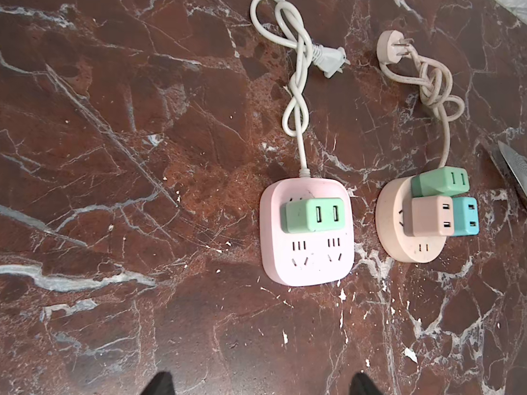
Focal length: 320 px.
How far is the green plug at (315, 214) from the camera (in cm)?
27.8
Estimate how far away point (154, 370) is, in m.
0.267
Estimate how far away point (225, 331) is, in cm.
29.7
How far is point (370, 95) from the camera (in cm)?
41.0
